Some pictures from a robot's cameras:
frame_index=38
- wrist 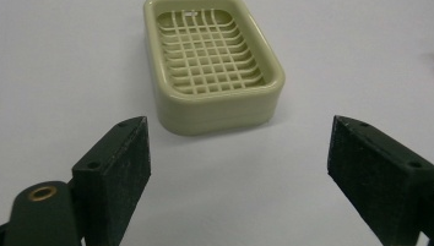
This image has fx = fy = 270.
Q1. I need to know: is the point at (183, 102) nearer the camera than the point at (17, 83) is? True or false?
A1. True.

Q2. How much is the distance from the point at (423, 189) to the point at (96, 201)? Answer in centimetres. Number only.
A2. 8

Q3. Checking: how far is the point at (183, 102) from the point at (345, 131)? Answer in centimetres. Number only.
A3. 9

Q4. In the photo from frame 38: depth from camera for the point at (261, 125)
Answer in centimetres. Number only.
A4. 19

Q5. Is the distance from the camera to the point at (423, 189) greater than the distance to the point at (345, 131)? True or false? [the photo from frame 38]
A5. False.

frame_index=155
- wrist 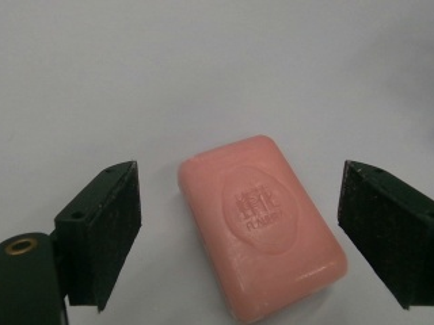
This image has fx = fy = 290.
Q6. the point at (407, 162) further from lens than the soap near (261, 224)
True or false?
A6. True.

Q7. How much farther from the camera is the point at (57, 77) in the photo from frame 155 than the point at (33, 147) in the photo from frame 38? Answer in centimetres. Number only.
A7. 4

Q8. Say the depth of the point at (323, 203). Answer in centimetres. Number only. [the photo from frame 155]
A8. 16

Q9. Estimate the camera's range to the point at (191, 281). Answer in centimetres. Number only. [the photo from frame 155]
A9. 14

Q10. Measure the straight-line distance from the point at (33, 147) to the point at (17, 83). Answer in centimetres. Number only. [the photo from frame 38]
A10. 6

